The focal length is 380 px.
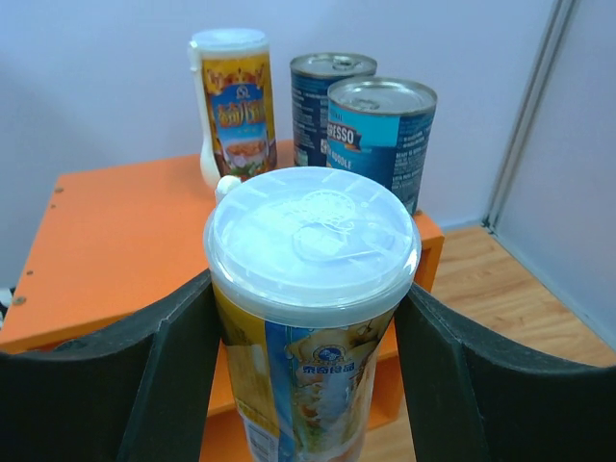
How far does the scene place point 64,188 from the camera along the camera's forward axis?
0.400m

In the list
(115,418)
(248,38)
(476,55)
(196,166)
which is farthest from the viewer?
(476,55)

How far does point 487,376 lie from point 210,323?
0.082m

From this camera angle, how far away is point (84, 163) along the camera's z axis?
60.9cm

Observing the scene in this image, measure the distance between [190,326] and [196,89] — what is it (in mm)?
268

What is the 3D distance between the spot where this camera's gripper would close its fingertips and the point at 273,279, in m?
0.053

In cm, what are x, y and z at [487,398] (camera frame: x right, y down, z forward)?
(3.1, 2.9, 6.6)

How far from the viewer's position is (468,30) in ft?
2.175

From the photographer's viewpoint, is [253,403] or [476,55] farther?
[476,55]

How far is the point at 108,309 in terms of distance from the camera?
0.879 feet

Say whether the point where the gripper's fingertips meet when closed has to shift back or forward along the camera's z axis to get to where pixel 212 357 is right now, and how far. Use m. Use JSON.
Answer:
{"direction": "back", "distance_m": 0.027}

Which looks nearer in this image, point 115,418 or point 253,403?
point 115,418

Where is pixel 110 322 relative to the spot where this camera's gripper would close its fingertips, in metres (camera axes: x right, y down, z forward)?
(-0.144, 0.044, 0.115)

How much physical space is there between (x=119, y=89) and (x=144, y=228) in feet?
1.104

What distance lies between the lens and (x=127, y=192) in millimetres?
392

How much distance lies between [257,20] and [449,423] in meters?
0.616

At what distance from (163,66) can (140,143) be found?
13.1 cm

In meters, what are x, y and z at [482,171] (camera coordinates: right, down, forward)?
(0.394, -0.146, 0.872)

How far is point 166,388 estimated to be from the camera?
8.6cm

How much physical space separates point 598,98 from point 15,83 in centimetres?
93.0

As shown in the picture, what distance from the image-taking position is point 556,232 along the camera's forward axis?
787 millimetres

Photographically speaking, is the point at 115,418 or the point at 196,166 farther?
the point at 196,166

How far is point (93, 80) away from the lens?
0.547m

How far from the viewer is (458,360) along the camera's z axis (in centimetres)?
7.9

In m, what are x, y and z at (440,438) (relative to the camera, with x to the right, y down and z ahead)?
(0.030, 0.049, 0.089)

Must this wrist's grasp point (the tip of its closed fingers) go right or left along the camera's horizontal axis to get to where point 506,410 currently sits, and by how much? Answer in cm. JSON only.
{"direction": "right", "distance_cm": 3.2}

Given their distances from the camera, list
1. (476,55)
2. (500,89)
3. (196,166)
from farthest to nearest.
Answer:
(500,89) → (476,55) → (196,166)
